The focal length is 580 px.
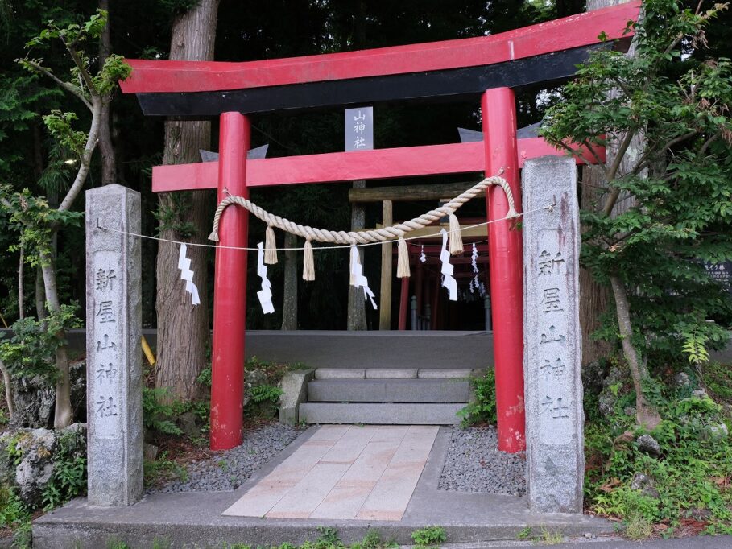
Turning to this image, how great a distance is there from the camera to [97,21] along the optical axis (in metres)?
5.32

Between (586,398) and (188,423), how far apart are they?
4.38 metres

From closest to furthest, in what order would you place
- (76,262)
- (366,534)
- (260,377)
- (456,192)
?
(366,534) → (260,377) → (456,192) → (76,262)

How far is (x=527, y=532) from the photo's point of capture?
4.08m

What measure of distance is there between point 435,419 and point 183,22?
624cm

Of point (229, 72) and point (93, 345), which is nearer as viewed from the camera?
point (93, 345)

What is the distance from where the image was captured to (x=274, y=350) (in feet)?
28.3

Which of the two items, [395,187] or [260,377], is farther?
[395,187]

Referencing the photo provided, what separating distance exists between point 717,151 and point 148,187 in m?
9.97

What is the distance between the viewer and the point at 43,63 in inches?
331

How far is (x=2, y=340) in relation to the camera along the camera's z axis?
208 inches

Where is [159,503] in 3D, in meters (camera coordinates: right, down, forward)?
(-1.74, 1.93, 4.85)

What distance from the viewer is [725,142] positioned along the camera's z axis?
4841 millimetres

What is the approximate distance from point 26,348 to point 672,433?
18.4 ft

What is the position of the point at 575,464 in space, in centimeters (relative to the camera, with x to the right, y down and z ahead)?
(156, 142, 432)

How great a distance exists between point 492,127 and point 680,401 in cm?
308

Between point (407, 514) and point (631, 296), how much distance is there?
2.92 m

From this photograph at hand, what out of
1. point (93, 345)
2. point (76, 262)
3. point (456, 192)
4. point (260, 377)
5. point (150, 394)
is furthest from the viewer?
point (76, 262)

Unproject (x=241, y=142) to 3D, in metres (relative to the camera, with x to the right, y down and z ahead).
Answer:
(-1.39, -1.48, 6.45)

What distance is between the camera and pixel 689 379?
213 inches

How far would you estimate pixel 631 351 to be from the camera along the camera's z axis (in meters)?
5.15

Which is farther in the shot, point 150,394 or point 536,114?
point 536,114

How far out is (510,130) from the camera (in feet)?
19.2
